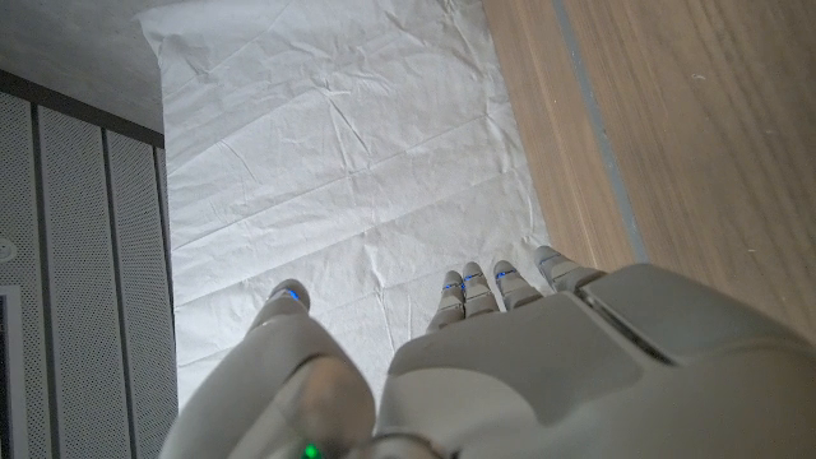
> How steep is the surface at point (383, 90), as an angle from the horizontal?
89 degrees
